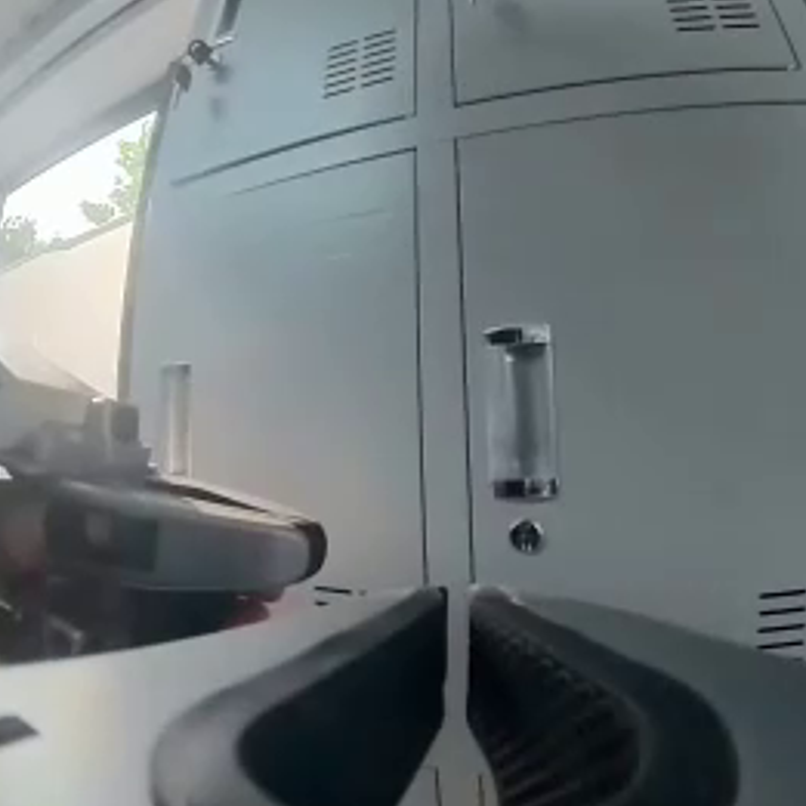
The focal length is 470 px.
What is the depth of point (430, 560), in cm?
29.1
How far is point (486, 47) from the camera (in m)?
0.327
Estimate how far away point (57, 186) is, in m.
1.791
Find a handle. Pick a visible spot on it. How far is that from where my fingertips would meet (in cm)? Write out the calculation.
Where the fingertips would meet: at (436, 591), depth ≈ 10.7 cm
Handle: at (523, 412), depth ≈ 28.7 cm
Forward = object depth − fingertip depth = 28.7 − 10.7 = 18.0 cm
Right of the fingertips ≈ 4.3 cm
Down from the fingertips ≈ -2.8 cm
Distance = √(forward² + right² + down²) = √(18.0² + 4.3² + (-2.8)²) = 18.7 cm
